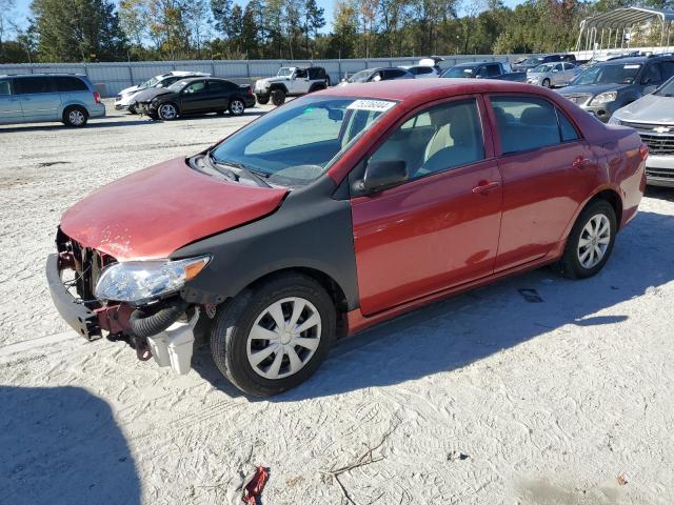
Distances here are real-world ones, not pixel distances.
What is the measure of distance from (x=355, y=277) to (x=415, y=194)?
67cm

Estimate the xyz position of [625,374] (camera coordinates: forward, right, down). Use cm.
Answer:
(355, 180, 76)

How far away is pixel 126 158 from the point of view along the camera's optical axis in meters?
12.1

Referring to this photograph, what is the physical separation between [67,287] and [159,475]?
1427mm

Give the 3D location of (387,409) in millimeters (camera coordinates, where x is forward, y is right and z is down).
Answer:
(3234, 284, 895)

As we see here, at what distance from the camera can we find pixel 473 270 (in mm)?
4066

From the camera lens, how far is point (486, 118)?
13.4ft

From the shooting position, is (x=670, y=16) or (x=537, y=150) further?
(x=670, y=16)

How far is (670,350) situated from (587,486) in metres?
1.60

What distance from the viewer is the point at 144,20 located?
206 ft

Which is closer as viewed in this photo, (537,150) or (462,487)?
(462,487)

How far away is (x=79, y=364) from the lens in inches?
147

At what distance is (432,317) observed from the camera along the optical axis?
4328 millimetres

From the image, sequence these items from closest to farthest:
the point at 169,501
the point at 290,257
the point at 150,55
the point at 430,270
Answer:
the point at 169,501 < the point at 290,257 < the point at 430,270 < the point at 150,55

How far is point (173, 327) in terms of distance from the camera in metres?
3.00

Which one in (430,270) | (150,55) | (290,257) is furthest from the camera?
(150,55)

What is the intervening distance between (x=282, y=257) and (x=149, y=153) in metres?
10.7

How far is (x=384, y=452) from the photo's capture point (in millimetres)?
2902

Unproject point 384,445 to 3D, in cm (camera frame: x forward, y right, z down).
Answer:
(295, 25, 100)

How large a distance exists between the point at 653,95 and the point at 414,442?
7836 mm

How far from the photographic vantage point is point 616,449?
9.54ft

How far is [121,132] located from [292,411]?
16.7 m

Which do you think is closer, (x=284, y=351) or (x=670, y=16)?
(x=284, y=351)
